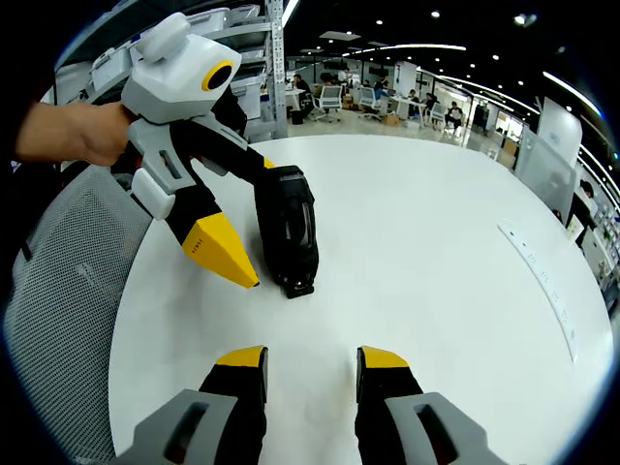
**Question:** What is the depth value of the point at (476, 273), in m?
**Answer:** 0.190 m, roughly.

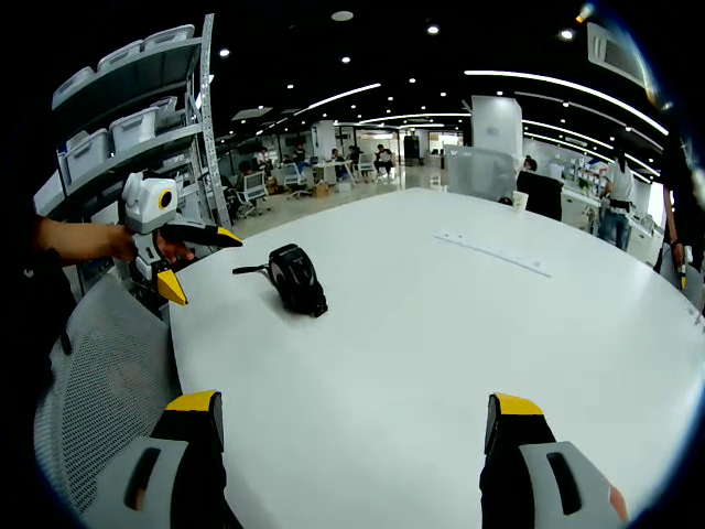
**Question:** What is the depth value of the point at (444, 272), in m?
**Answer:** 0.392 m, roughly.

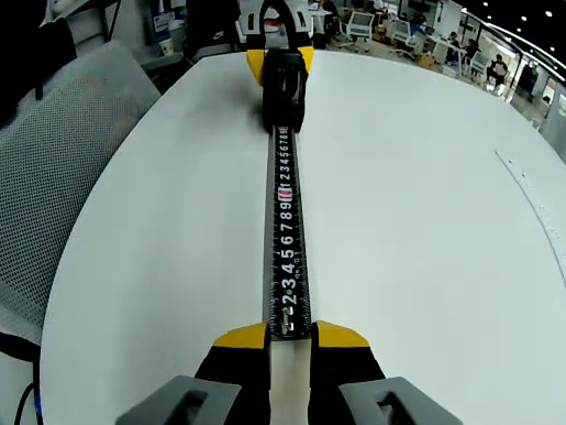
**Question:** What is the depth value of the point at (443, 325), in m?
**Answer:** 0.122 m, roughly.

